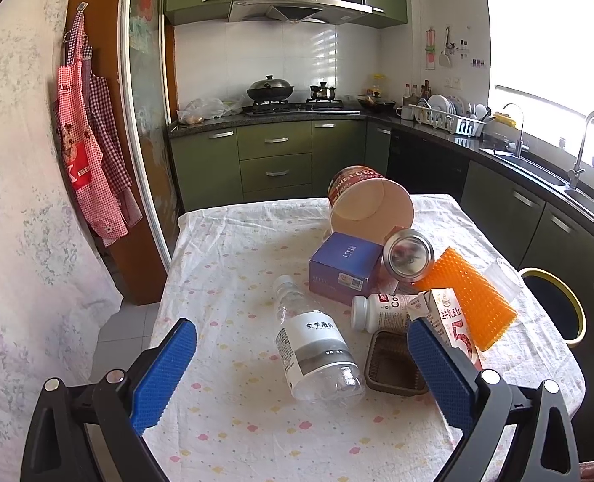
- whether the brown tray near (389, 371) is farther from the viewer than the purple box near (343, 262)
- no
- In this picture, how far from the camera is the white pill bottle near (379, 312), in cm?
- 25.8 centimetres
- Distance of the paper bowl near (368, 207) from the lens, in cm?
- 45.7 centimetres
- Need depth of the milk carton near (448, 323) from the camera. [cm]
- 20.5 centimetres
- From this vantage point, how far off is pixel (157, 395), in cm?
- 6.8 centimetres
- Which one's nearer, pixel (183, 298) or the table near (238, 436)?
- the table near (238, 436)
